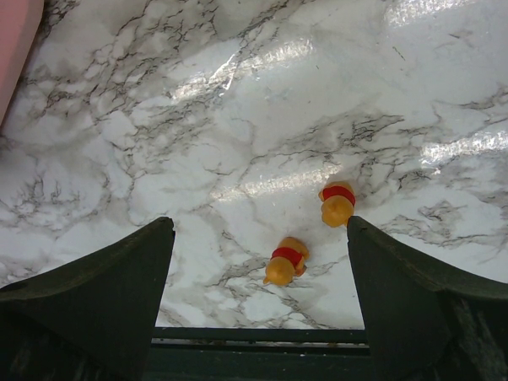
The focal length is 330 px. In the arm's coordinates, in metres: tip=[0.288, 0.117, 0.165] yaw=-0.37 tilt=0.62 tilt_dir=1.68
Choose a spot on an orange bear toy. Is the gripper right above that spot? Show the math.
Orange bear toy: at (285, 265)
Going straight down, the gripper lands at: (319, 148)
Gap right in the image ≈ -0.021 m
Gap up in the image ≈ -0.099 m
Image right, in the arm's axes = (cos(yaw), sin(yaw)) = (cos(-0.37), sin(-0.37)) = (0.932, -0.362)
Image up, in the arm's axes = (-sin(yaw), cos(yaw)) = (0.362, 0.932)
Move = gap right · image right + gap up · image up = -0.021 · (0.932, -0.362) + (-0.099) · (0.362, 0.932) = (-0.055, -0.085) m
Target = tip + move = (0.288, 0.117) + (-0.055, -0.085) = (0.233, 0.032) m
Distance to move = √((-0.055)² + (-0.085)²) = 0.101 m
Lined up (within 0.02 m)? 0.101 ≥ 0.02, so no
